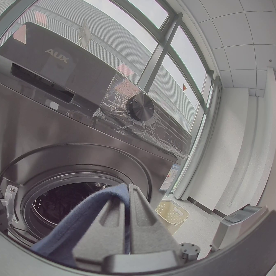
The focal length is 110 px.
- the surface at 161,152-the surface at 173,106 closer to camera: The surface at 161,152.
- viewer distance to the surface at 219,94: 2.08 meters.
- depth reading for the surface at 215,72: 1.92 meters.
- depth at the surface at 194,130: 2.00 meters.
- closer one (the surface at 162,87, the surface at 131,147): The surface at 131,147.
